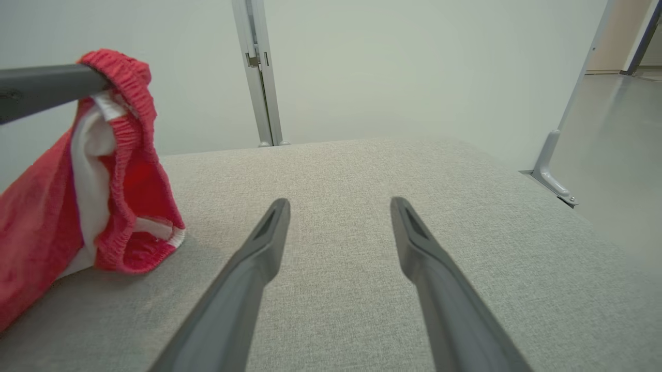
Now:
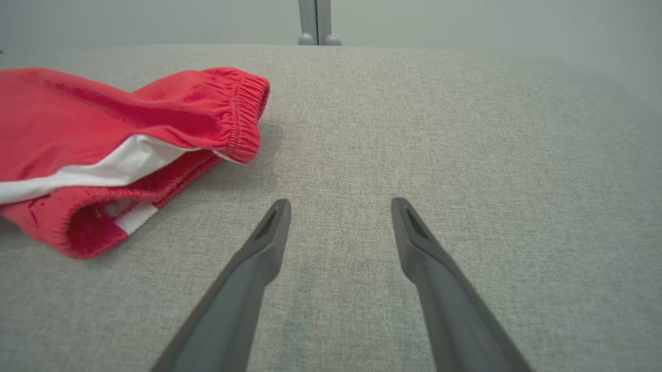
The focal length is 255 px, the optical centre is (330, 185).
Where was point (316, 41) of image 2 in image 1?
[272, 145]
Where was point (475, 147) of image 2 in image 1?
[373, 181]
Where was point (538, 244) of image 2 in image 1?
hidden
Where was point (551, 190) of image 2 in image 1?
[414, 193]
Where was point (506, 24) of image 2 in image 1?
[400, 120]
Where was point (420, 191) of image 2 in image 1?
[345, 203]
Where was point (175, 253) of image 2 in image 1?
[210, 251]
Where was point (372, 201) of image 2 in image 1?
[320, 211]
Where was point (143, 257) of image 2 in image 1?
[190, 256]
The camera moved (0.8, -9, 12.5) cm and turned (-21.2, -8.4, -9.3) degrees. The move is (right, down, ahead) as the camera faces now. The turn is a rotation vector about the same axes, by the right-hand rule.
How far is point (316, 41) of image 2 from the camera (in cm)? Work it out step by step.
In image 1: (272, 145)
Lens distortion: small
With the camera's turn undone = (272, 145) rotated by (21.2, 8.4, 9.3) degrees = (321, 32)
Parallax in y = 32 - 41 = -9 px, too small to triangulate
Estimated depth ≈ 63.5 cm
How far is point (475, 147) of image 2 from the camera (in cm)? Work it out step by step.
In image 1: (373, 181)
Lens distortion: small
With the camera's turn undone = (373, 181) rotated by (21.2, 8.4, 9.3) degrees = (426, 91)
Parallax in y = 91 - 147 = -56 px
Pixels from centre = 91 - 185 = -94 px
Depth = (focal length * move down - pixels from centre * move ahead) / parallax = (255 * (-9) - (-94) * 12.5) / (-56) = (-2295 - (-1175)) / (-56) = -1120 / (-56) = 20.0 cm
